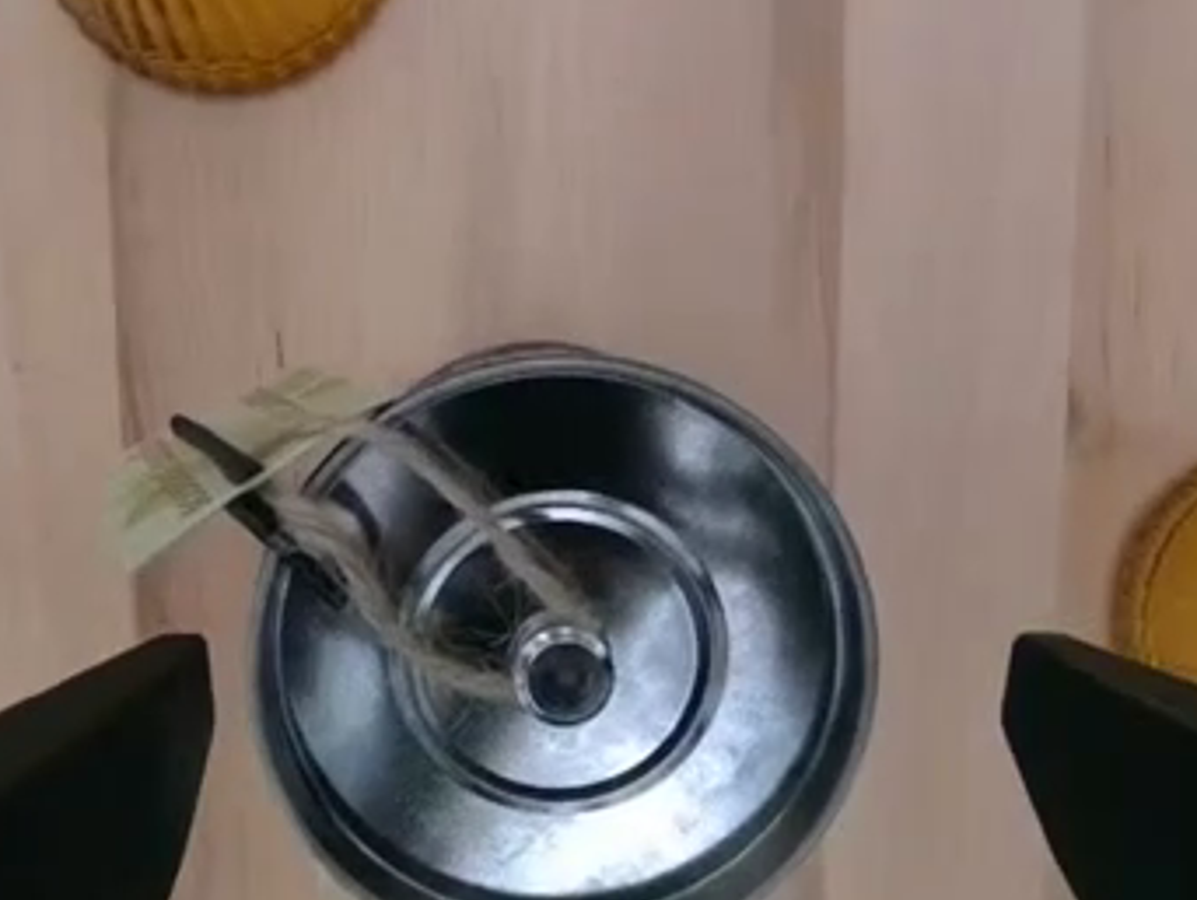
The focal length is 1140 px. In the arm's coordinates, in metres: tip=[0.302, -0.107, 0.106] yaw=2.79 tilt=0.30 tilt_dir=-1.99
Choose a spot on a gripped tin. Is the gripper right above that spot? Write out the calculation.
Gripped tin: at (558, 824)
Spot straight below the gripper: (602, 655)
Offset right in the picture ≈ -0.005 m
Offset up in the picture ≈ -0.021 m
Picture right, in the arm's axes = (cos(yaw), sin(yaw)) = (cos(2.79), sin(2.79)) = (-0.939, 0.344)
Picture up, in the arm's axes = (-sin(yaw), cos(yaw)) = (-0.344, -0.939)
Move = offset right × picture right + offset up × picture up = -0.005 × (-0.939, 0.344) + (-0.021) × (-0.344, -0.939) = (0.012, 0.018) m
New position = tip + move = (0.302, -0.107) + (0.012, 0.018) = (0.314, -0.089) m
Distance to move = √(0.012² + 0.018²) = 0.022 m
Lined up (within 0.02 m)? 0.022 ≥ 0.02, so no
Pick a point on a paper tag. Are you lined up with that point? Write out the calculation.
Paper tag: at (169, 488)
Spot straight below the gripper: (602, 655)
Offset right in the picture ≈ -0.050 m
Offset up in the picture ≈ 0.020 m
Picture right, in the arm's axes = (cos(yaw), sin(yaw)) = (cos(2.79), sin(2.79)) = (-0.939, 0.344)
Picture up, in the arm's axes = (-sin(yaw), cos(yaw)) = (-0.344, -0.939)
Move = offset right × picture right + offset up × picture up = -0.050 × (-0.939, 0.344) + 0.020 × (-0.344, -0.939) = (0.040, -0.036) m
New position = tip + move = (0.302, -0.107) + (0.040, -0.036) = (0.342, -0.143) m
Distance to move = √(0.040² + (-0.036)²) = 0.054 m
Lined up (within 0.02 m)? 0.054 ≥ 0.02, so no
